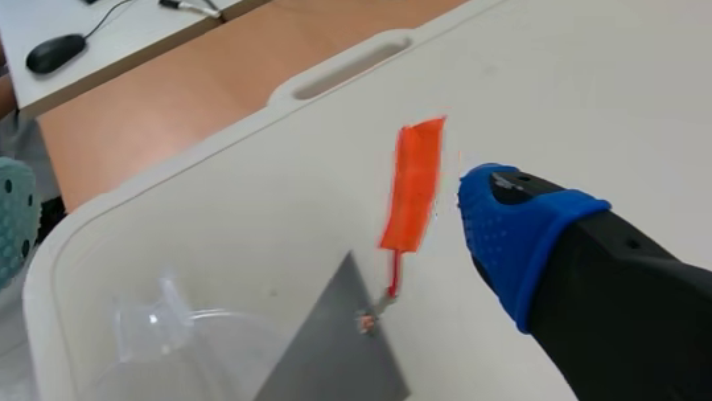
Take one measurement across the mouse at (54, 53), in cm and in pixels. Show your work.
True span ≈ 10.1 cm
Edges: (28, 67), (85, 38)
Apparent span = √((85 − 28)² + (67 − 38)²) = 64 px
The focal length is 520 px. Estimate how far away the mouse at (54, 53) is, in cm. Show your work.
Distance = focal length × true span / apparent span = 520 × 10.1 / 64 = 82.1 cm
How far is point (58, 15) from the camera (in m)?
0.955
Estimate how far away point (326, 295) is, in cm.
28.2
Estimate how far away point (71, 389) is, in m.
0.275
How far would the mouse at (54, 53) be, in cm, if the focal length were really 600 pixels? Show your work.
Distance = focal length × true span / apparent span = 600 × 10.1 / 64 = 94.7 cm
